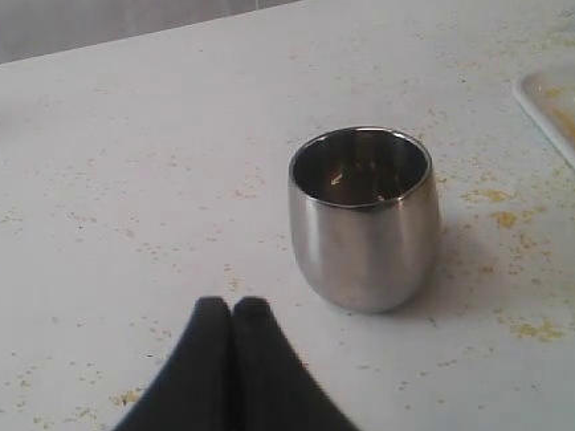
Query: Hit the white tray at x=561, y=97 from its left side, as seen in the image: would it move toward the picture's middle?
A. yes
B. no
Result: B.
Query: Moving the white tray at x=561, y=97 away from the photo's centre by pulling: which side is the puller on, left or right?
A. right
B. left
Result: A.
